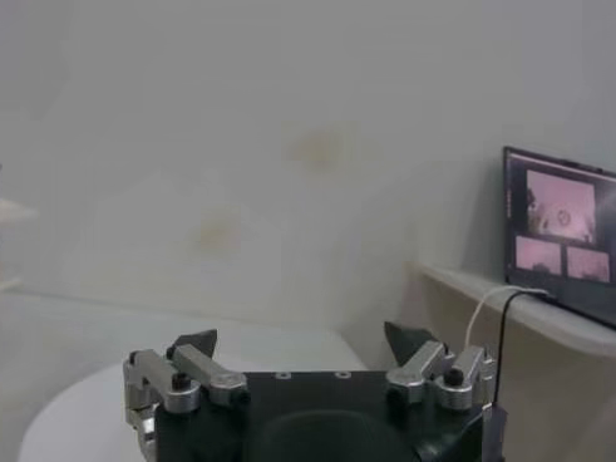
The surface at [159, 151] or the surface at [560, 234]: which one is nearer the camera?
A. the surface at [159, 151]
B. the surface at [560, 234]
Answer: A
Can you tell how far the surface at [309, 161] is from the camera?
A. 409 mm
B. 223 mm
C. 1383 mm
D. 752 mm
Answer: D
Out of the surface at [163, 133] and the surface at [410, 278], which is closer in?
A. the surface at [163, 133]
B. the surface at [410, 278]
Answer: A
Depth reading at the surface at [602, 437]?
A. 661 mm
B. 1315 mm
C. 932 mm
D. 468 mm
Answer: C
